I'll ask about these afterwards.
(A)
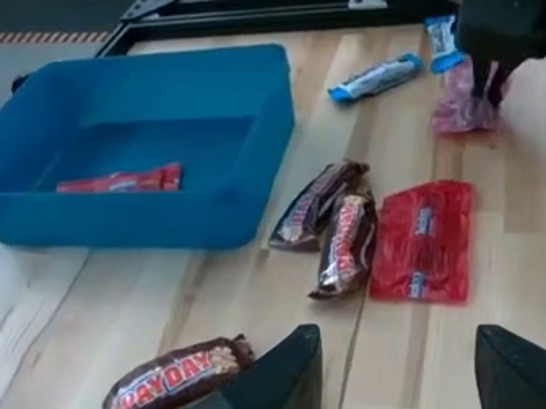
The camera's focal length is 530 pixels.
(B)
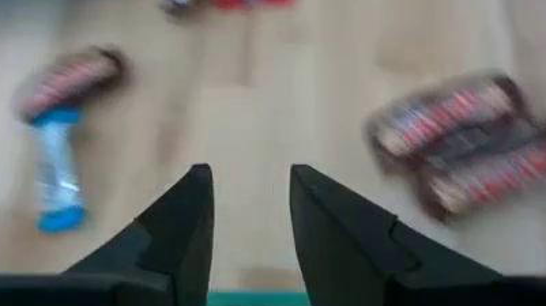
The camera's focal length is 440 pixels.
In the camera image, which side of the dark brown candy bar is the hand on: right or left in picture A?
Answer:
right
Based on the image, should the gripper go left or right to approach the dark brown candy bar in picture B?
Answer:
right
